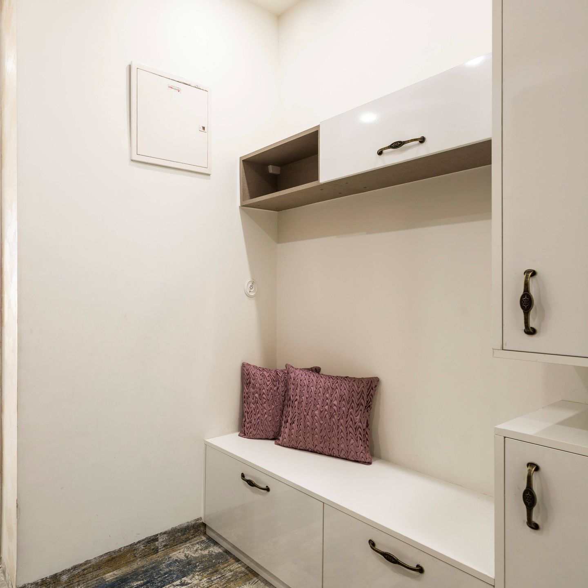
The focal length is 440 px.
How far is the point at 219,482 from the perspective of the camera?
205 centimetres

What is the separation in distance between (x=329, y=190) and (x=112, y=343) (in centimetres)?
116

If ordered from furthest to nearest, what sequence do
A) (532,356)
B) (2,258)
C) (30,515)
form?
(2,258) → (30,515) → (532,356)

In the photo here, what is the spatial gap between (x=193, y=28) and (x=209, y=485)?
221 centimetres

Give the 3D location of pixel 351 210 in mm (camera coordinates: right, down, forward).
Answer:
(275, -399, 2078)

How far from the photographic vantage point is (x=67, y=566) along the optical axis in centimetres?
175

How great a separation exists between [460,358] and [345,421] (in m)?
0.55

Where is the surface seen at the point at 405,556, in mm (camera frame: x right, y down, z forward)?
(329, 774, 1289)

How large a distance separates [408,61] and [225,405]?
1.80m

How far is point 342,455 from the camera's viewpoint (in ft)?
6.11

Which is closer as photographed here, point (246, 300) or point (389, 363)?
point (389, 363)

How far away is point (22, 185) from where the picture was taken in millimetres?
1649

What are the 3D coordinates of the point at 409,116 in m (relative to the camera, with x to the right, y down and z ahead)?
(0.40, -0.61, 1.51)

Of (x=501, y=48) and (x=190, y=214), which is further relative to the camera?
(x=190, y=214)

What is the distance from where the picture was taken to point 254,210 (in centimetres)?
237

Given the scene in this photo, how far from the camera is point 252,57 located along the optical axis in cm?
236

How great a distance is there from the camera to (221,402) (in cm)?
221

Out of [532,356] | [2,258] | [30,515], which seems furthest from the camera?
[2,258]

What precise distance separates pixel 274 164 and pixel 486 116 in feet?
4.19

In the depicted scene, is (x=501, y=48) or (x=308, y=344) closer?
(x=501, y=48)

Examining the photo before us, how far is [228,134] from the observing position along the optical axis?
225 centimetres

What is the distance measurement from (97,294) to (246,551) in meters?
1.26

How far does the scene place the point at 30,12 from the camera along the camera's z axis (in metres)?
1.67
